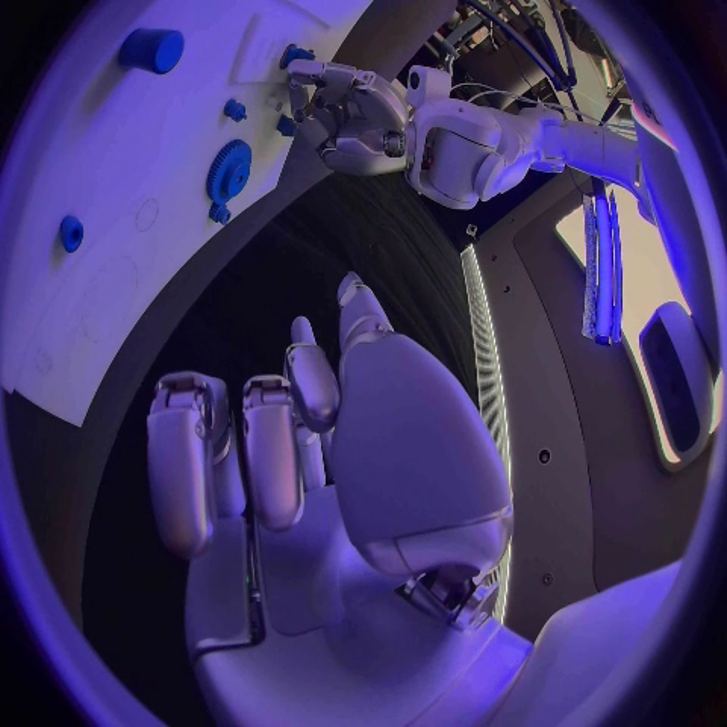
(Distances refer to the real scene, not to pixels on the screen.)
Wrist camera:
Operator: How much distance lies between the point at (530,280) and the point at (518,199), point to point?
Robot: 1.52 meters
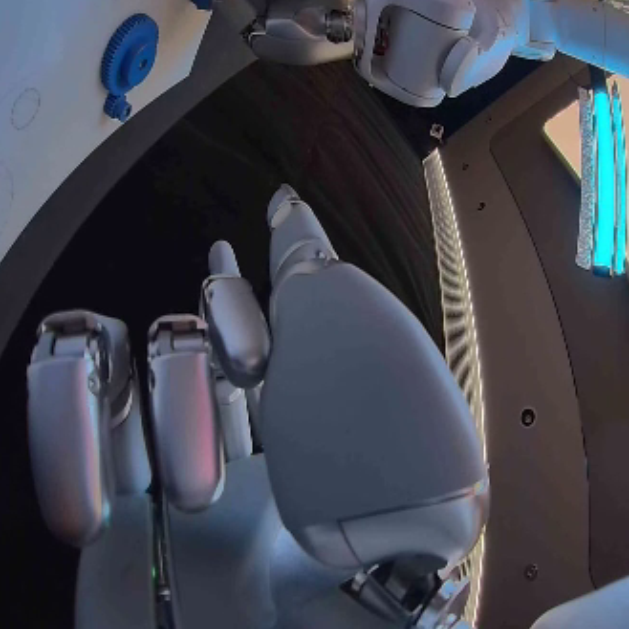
Operator: How much distance lies between the point at (492,324) and the point at (503,111), point to point?
Robot: 2.16 meters
